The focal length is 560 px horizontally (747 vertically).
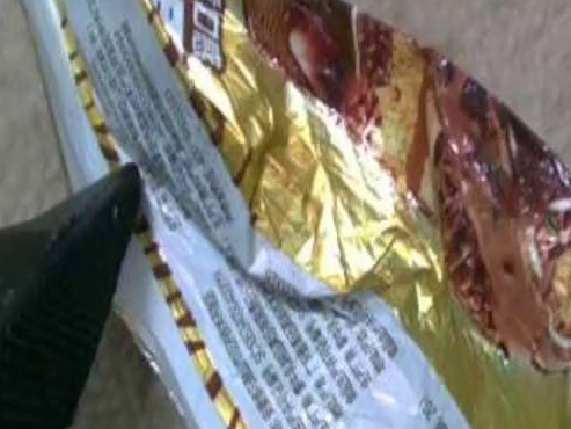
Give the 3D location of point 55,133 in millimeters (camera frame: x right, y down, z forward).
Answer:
(-51, -14, 129)

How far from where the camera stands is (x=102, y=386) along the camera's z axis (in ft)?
0.40

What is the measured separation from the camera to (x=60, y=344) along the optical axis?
0.09m

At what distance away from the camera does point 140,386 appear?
121mm

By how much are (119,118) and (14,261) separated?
32 millimetres

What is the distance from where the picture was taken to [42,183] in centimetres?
12.6

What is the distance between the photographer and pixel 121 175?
11.0 cm

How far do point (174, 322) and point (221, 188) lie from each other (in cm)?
2.1

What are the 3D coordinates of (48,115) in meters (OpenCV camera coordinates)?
(-0.052, -0.017, 0.129)

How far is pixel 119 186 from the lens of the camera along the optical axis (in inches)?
4.28

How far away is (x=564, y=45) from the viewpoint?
5.81 inches

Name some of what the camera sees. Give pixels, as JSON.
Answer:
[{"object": "wrapper", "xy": [429, 150]}]

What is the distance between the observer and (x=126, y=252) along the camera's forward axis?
0.368 ft
